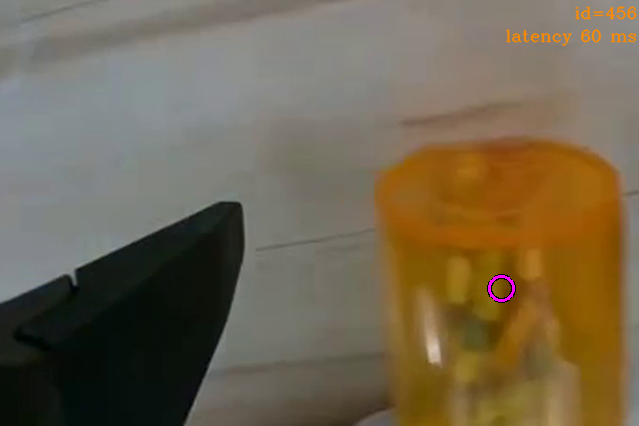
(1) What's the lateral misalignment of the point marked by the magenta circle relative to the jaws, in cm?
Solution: Right by 0.7 cm.
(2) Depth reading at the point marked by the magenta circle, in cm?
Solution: 11.0 cm.
